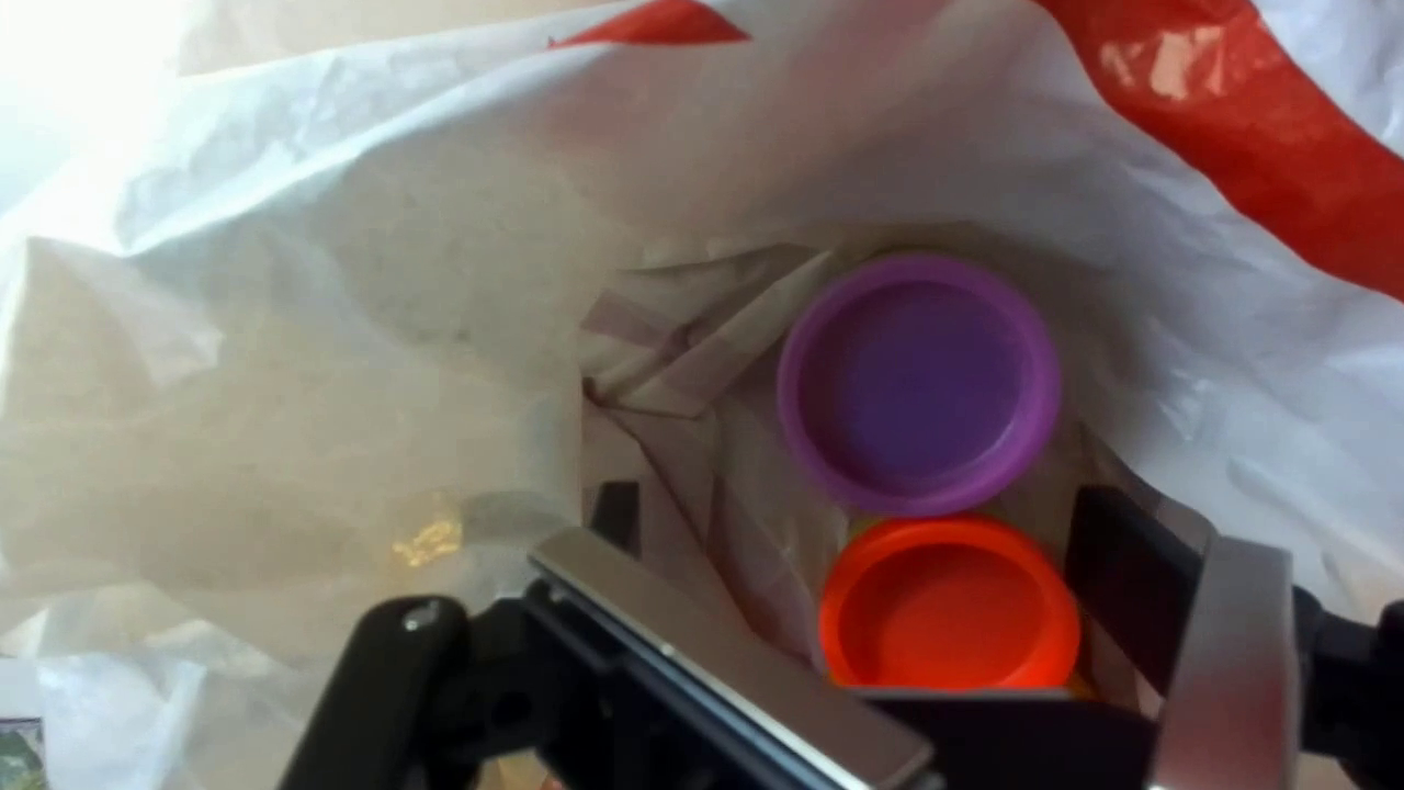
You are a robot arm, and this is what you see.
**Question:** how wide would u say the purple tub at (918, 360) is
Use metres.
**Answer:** 0.049m

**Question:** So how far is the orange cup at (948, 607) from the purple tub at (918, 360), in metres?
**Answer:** 0.055m

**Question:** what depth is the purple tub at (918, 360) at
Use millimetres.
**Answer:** 146mm

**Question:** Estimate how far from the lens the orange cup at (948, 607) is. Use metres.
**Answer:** 0.166m

